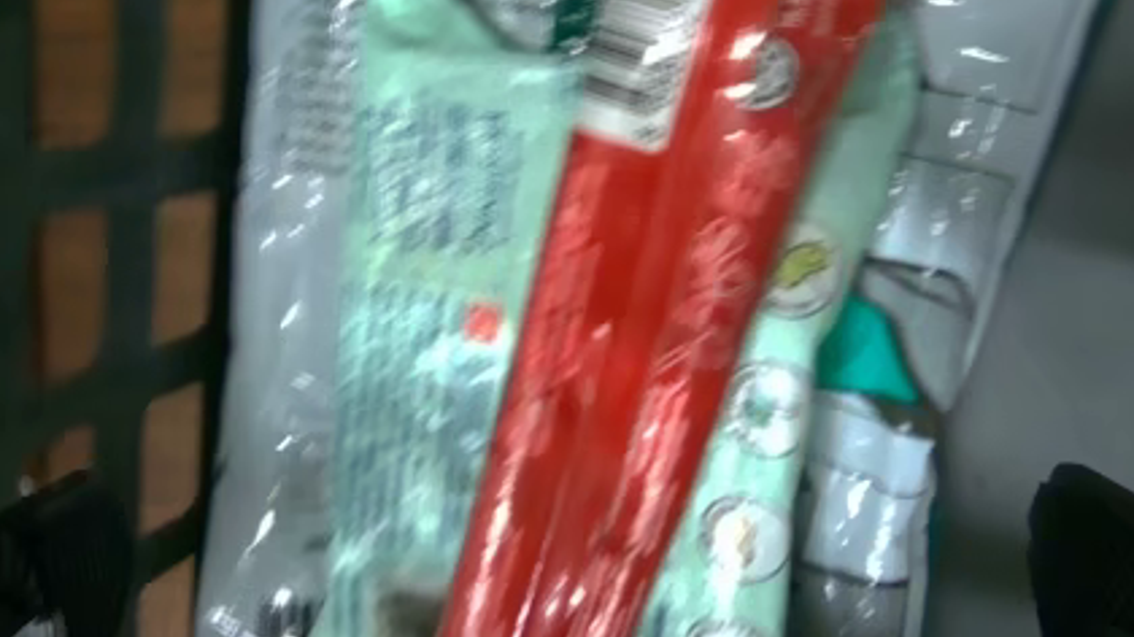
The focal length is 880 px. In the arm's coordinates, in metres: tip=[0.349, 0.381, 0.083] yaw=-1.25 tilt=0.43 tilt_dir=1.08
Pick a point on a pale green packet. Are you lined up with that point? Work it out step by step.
Pale green packet: pixel (719, 608)
Going straight down, the gripper lands at: (623, 445)
Gap right in the picture ≈ 0.013 m
Gap up in the picture ≈ -0.025 m
Picture right, in the arm's axes = (cos(yaw), sin(yaw)) = (cos(-1.25), sin(-1.25)) = (0.315, -0.949)
Picture up, in the arm's axes = (-sin(yaw), cos(yaw)) = (0.949, 0.315)
Move = gap right × picture right + gap up × picture up = 0.013 × (0.315, -0.949) + (-0.025) × (0.949, 0.315) = (-0.020, -0.020) m
Target = tip + move = (0.349, 0.381) + (-0.020, -0.020) = (0.329, 0.361) m
Distance to move = √((-0.020)² + (-0.020)²) = 0.028 m
Lined up (within 0.02 m)? 0.028 ≥ 0.02, so no
